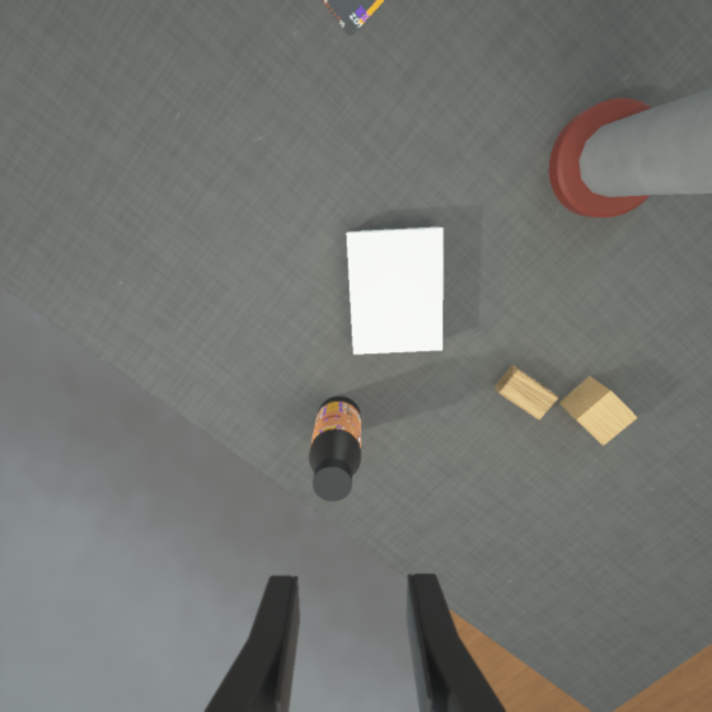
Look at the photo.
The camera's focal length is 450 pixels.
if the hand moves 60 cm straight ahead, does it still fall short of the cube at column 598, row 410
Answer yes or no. No
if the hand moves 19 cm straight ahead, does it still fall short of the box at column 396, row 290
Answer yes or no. Yes
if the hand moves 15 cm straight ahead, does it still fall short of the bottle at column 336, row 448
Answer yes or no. Yes
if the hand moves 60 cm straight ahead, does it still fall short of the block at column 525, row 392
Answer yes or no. No
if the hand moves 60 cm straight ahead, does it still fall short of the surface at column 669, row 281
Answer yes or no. No
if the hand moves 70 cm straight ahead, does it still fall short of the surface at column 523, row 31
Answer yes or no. No
